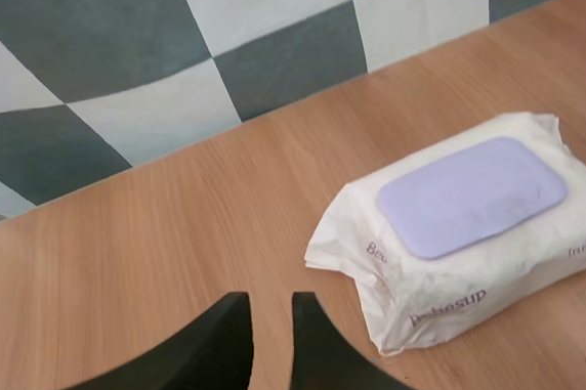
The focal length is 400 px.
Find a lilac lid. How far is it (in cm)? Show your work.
Location: (475, 192)
Opposite edges: (395, 228), (544, 163)
Span in the image = sqrt((544 - 395)^2 + (228 - 163)^2) = 163 px
Actual span: about 10.8 cm
Depth = focal length * actual span / span in the image = 400 * 10.8 / 163 = 26.5 cm
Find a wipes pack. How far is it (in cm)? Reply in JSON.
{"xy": [489, 215], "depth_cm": 24.5}
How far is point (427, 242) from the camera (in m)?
0.245
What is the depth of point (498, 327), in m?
0.278
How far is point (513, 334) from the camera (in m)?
0.273
